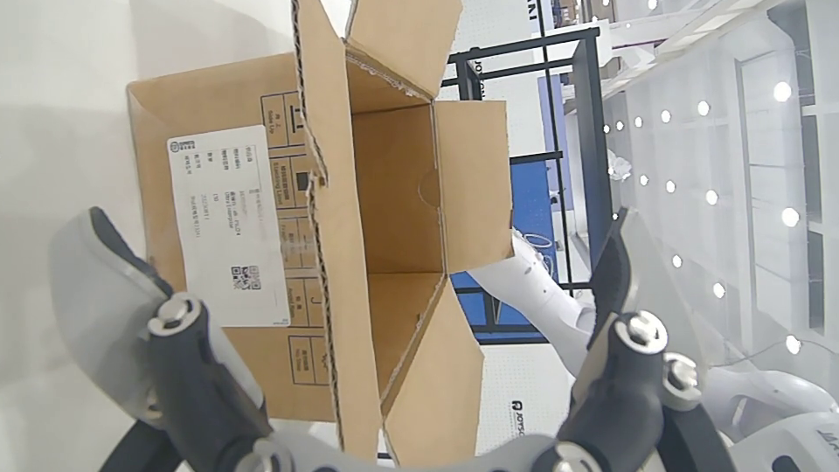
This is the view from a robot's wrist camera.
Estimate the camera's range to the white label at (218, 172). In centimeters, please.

26.4 centimeters

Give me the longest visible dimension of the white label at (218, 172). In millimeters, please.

127 millimeters

